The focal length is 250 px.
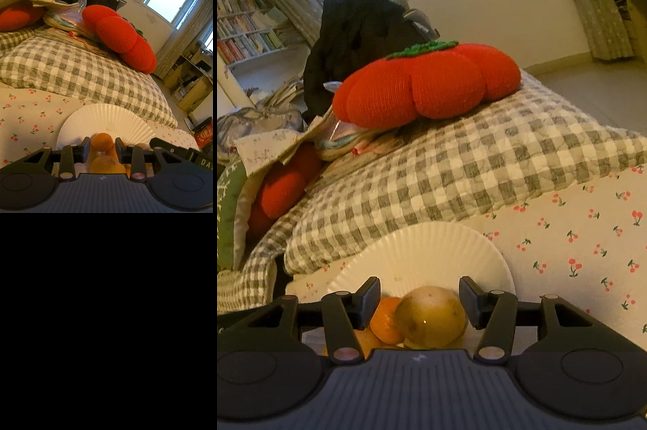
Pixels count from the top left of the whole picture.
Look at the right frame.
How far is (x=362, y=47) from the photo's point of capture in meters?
0.860

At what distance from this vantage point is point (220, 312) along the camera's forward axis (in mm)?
476

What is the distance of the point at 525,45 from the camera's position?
158.4 cm

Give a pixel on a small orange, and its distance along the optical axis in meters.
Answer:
(387, 319), 0.184 meters

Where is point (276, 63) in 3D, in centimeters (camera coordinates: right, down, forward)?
(-121.0, -123.7, 139.4)

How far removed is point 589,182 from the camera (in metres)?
0.228

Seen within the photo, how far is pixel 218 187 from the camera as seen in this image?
1.429 ft

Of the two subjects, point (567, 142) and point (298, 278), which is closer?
point (567, 142)

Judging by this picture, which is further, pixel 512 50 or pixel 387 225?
pixel 512 50

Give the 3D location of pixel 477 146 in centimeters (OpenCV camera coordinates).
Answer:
(5.5, -8.1, 28.3)

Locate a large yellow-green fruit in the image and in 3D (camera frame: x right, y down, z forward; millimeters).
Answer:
[432,317], at (1, 67, 151)

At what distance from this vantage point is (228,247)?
0.395 meters

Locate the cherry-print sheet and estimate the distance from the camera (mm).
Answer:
[602,248], 179 mm

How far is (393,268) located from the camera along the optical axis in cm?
25.4

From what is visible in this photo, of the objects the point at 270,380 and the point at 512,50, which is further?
the point at 512,50

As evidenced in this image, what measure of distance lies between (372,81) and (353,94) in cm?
4.0

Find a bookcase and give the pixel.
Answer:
[242, 39]

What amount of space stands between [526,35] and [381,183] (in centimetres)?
204.8

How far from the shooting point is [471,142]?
11.50 inches

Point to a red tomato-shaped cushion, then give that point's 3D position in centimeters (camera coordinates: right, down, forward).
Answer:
[424,82], at (-1.0, -19.3, 32.3)

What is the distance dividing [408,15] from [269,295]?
0.991 m

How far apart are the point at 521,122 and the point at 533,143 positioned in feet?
0.130
